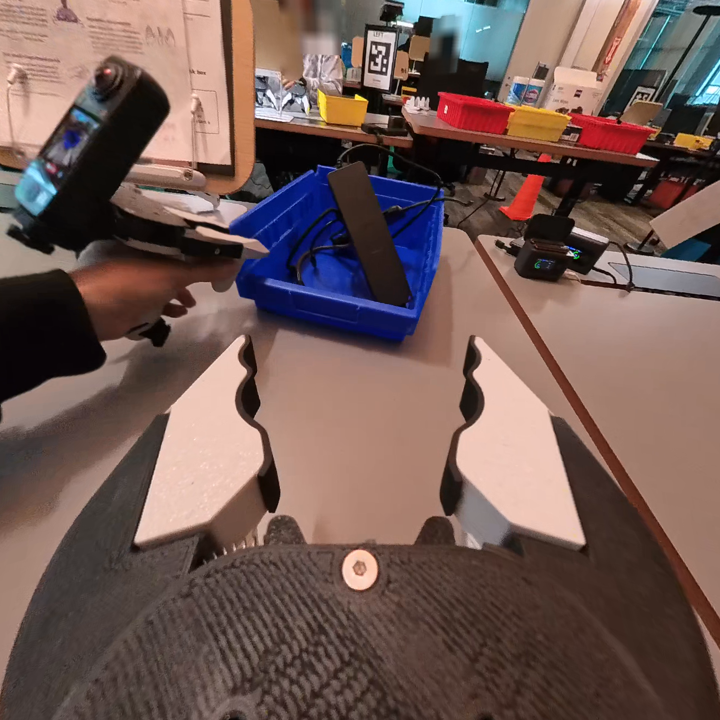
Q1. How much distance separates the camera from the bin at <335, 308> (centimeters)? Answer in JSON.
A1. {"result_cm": 32.8}

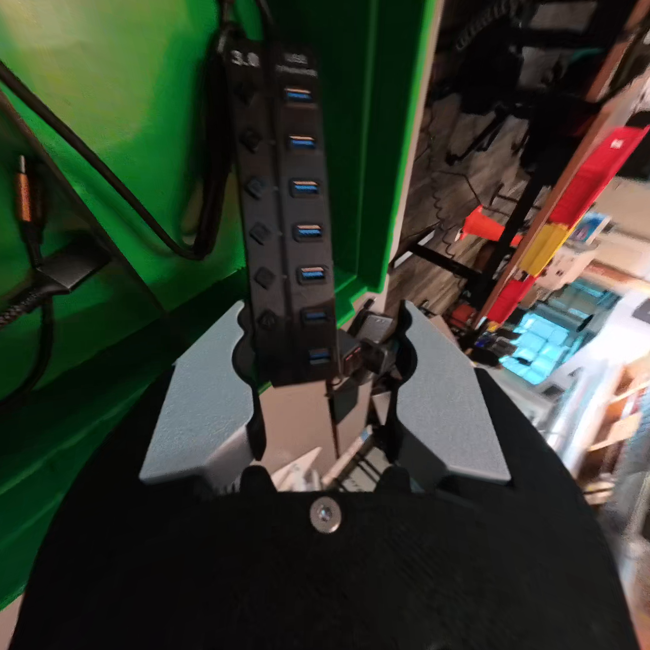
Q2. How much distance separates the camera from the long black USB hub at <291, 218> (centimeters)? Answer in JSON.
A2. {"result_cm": 14.4}

